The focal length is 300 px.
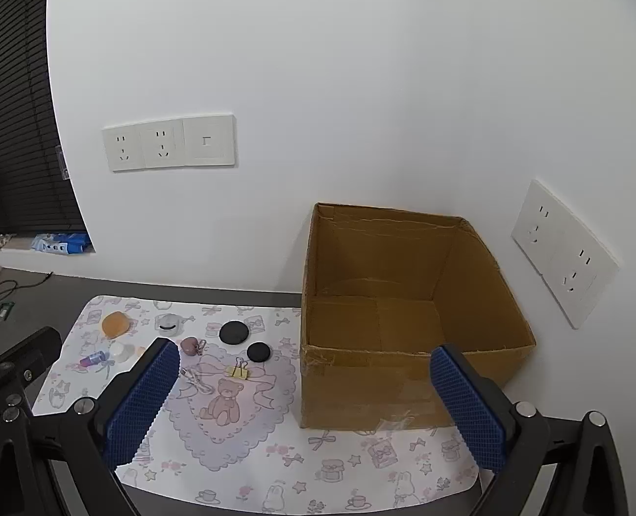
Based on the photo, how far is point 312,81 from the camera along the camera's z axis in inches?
15.19

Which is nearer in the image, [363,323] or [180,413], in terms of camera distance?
[180,413]

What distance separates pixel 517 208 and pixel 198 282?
2.037 feet

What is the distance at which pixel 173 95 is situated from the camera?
384 millimetres

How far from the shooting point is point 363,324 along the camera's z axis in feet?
1.84

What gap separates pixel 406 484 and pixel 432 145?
0.53 m

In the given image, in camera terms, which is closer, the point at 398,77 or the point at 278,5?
the point at 278,5

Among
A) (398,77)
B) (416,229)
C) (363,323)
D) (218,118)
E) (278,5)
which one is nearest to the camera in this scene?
(278,5)

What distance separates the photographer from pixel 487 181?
41.7 cm

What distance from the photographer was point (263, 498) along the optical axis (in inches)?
12.34

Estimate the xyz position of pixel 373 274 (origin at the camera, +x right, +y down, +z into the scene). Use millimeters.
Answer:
(110, 32, 590)

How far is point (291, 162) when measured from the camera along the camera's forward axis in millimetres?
467

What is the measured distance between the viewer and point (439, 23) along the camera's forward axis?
319mm

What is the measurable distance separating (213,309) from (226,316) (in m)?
0.04

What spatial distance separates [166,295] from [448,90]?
0.68 m

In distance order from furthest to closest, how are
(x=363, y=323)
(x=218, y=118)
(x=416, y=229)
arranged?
(x=363, y=323), (x=416, y=229), (x=218, y=118)

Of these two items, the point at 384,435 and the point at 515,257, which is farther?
the point at 384,435

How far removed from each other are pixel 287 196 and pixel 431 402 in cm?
38.9

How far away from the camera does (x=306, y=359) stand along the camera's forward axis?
0.924 feet

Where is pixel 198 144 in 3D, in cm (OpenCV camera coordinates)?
(-19.2, -18.4, 43.6)

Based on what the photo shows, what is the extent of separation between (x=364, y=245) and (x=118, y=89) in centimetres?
52.3

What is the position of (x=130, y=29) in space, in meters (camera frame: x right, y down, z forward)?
(-0.290, -0.361, 0.301)

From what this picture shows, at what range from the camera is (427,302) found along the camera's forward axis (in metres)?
0.61
